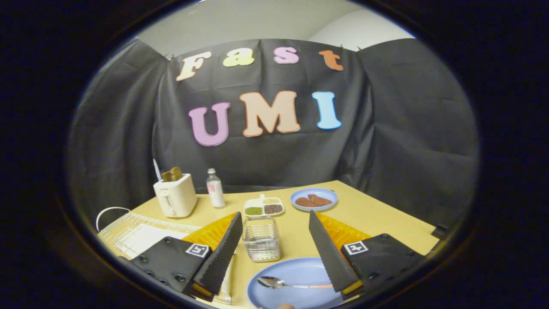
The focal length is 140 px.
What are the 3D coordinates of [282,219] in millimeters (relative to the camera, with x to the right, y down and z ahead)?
(18, 246, 465)

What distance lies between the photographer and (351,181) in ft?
3.09

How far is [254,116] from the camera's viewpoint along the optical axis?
813mm

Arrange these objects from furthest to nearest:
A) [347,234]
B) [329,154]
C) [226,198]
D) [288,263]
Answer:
1. [329,154]
2. [226,198]
3. [288,263]
4. [347,234]

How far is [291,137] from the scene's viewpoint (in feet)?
2.89

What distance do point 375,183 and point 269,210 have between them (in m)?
0.91

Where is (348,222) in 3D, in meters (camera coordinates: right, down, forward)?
(0.241, 0.243, 0.386)

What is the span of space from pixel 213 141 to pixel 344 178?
958 millimetres

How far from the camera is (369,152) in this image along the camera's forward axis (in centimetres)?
91.5

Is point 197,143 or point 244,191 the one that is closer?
point 197,143

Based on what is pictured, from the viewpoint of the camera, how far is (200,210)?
0.53 meters

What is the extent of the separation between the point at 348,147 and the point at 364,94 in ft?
1.75

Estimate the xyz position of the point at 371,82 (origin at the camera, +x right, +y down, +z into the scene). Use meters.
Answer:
(0.779, -0.737, 0.788)

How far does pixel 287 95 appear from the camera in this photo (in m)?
0.81

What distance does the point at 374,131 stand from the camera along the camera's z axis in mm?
896

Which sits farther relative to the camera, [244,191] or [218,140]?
[244,191]

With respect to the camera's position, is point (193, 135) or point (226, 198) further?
point (193, 135)

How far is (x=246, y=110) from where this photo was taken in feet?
2.62

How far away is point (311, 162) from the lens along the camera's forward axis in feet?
3.03

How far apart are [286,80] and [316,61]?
34.2cm

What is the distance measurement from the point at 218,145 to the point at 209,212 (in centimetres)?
48.2

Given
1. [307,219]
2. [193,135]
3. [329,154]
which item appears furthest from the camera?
[329,154]

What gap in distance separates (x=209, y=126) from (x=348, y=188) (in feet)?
3.00
